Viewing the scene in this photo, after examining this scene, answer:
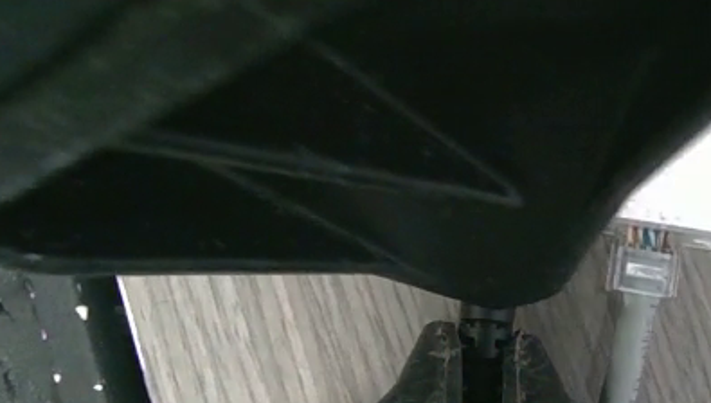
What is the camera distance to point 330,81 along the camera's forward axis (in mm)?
63

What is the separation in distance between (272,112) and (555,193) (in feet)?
0.11

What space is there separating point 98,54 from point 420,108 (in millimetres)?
32

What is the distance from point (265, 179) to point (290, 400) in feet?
0.27

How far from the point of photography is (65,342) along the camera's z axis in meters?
0.16

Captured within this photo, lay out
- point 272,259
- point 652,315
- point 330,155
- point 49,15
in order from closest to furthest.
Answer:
1. point 49,15
2. point 330,155
3. point 272,259
4. point 652,315

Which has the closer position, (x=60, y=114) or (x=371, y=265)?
(x=60, y=114)

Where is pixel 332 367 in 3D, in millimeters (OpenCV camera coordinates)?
(-4, 32, 152)

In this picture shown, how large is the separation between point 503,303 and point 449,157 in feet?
0.14

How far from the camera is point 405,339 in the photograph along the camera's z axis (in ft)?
0.49

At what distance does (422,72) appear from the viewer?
6.3cm

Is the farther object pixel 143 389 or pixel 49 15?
pixel 143 389

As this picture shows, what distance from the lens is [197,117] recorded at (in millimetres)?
55

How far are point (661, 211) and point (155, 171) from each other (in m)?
0.09

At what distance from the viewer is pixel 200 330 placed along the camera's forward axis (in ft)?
0.51

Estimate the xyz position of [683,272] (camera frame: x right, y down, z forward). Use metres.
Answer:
(0.065, 0.014, 0.146)

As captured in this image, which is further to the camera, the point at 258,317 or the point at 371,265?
the point at 258,317

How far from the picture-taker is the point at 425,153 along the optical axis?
0.07 m

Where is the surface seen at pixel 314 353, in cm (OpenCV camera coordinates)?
(-0.7, 2.9, 15.3)

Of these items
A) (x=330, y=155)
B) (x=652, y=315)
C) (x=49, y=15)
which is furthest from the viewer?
(x=652, y=315)

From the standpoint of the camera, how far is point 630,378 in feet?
0.44

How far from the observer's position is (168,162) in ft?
0.25

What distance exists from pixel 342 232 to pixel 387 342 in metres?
0.07
